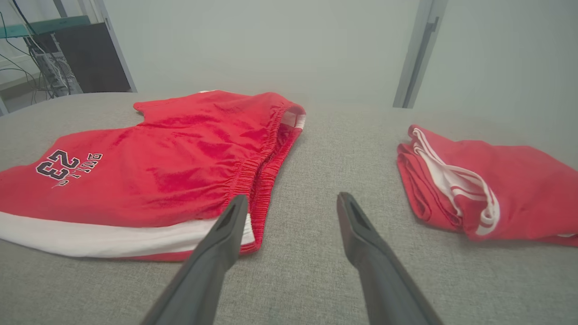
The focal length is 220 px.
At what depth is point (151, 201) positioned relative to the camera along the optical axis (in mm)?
197

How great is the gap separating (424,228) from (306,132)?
184 mm

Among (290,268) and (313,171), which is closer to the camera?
(290,268)

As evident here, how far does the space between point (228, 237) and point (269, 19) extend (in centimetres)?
69.5

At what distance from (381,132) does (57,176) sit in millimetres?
408

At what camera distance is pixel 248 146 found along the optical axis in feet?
0.87

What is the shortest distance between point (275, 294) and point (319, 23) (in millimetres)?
662

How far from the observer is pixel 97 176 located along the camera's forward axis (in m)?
0.24

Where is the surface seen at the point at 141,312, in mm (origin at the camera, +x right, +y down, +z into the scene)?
(-105, 109, 154)

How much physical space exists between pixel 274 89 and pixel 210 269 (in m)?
0.72

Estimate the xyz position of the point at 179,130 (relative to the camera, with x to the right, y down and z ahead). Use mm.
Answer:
(-152, -44, 313)

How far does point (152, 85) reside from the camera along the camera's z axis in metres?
0.81

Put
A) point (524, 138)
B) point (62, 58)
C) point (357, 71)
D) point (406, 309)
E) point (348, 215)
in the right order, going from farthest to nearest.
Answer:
point (62, 58)
point (357, 71)
point (524, 138)
point (348, 215)
point (406, 309)

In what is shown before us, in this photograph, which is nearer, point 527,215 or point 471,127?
point 527,215

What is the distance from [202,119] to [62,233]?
0.21 meters

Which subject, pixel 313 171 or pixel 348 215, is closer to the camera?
pixel 348 215

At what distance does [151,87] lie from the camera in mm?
808

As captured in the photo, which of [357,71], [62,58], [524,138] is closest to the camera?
[524,138]

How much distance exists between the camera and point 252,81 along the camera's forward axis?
0.74 metres

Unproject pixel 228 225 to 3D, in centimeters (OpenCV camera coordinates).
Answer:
(-2.3, 2.5, 8.6)

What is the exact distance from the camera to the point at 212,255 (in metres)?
0.07

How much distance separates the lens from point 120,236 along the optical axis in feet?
0.62

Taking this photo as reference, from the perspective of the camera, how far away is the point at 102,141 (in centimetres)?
28.6
